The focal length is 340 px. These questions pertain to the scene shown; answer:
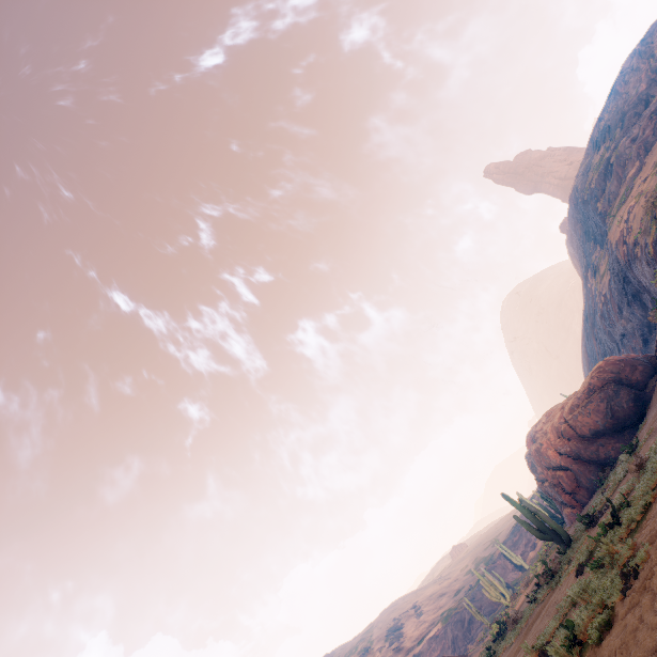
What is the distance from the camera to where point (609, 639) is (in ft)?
14.9

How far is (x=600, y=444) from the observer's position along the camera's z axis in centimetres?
1983

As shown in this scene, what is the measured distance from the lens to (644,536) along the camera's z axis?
19.6ft

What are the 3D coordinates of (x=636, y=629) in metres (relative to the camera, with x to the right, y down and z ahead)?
(3.73, 3.65, 4.05)

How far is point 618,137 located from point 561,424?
156ft

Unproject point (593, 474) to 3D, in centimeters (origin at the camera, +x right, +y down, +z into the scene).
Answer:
(1572, 870, 1995)

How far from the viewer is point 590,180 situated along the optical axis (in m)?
55.0

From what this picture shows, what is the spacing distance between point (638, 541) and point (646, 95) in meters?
61.8

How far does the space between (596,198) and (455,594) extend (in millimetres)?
67414

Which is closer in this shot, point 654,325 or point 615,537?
point 615,537

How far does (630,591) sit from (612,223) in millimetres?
47354

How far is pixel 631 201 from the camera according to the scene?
110ft

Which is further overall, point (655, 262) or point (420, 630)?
point (420, 630)

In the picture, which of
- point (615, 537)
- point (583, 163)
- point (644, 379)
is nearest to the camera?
point (615, 537)

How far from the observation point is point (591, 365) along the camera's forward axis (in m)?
57.4

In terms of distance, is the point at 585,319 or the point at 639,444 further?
the point at 585,319

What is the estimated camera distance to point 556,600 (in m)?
9.55

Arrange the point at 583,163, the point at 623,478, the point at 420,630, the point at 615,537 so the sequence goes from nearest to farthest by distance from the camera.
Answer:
the point at 615,537 → the point at 623,478 → the point at 420,630 → the point at 583,163

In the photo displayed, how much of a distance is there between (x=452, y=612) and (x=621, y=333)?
45.5 m

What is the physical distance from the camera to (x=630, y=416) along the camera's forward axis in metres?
19.0

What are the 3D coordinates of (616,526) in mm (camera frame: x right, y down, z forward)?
(6820, 4676, 7929)

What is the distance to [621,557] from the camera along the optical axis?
6259 millimetres

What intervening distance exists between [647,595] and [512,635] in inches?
521
